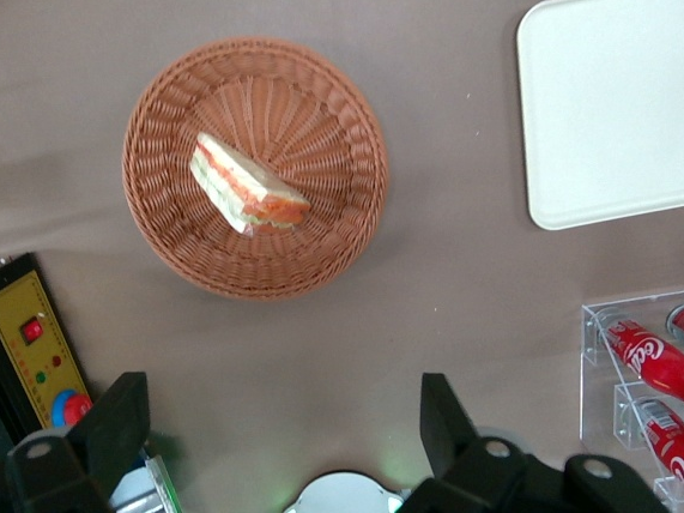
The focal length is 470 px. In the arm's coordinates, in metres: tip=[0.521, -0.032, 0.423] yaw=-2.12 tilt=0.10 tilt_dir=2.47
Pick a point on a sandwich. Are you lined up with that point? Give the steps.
Sandwich: at (254, 200)
Where the gripper would land: (315, 185)
Gap right in the picture ≈ -0.056 m
Gap up in the picture ≈ 0.005 m, ignoring height (the point only appears below the landing spot because of the viewpoint)
Picture right, in the arm's axes = (cos(yaw), sin(yaw)) = (cos(-2.12), sin(-2.12)) = (-0.522, -0.853)
Picture up, in the arm's axes = (-sin(yaw), cos(yaw)) = (0.853, -0.522)
Move = gap right × picture right + gap up × picture up = -0.056 × (-0.522, -0.853) + 0.005 × (0.853, -0.522) = (0.033, 0.045) m
New position = tip + move = (0.521, -0.032) + (0.033, 0.045) = (0.554, 0.013) m
Length of the move = √(0.033² + 0.045²) = 0.056 m
Lined up (within 0.02 m)? 0.056 ≥ 0.02, so no
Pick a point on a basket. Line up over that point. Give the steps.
Basket: at (267, 96)
Where the gripper would land: (315, 185)
Gap right in the picture ≈ -0.053 m
Gap up in the picture ≈ 0.104 m
Picture right, in the arm's axes = (cos(yaw), sin(yaw)) = (cos(-2.12), sin(-2.12)) = (-0.522, -0.853)
Picture up, in the arm's axes = (-sin(yaw), cos(yaw)) = (0.853, -0.522)
Move = gap right × picture right + gap up × picture up = -0.053 × (-0.522, -0.853) + 0.104 × (0.853, -0.522) = (0.116, -0.009) m
New position = tip + move = (0.521, -0.032) + (0.116, -0.009) = (0.637, -0.041) m
Length of the move = √(0.116² + (-0.009)²) = 0.116 m
Lined up to begin with (within 0.02 m)? 0.116 ≥ 0.02, so no
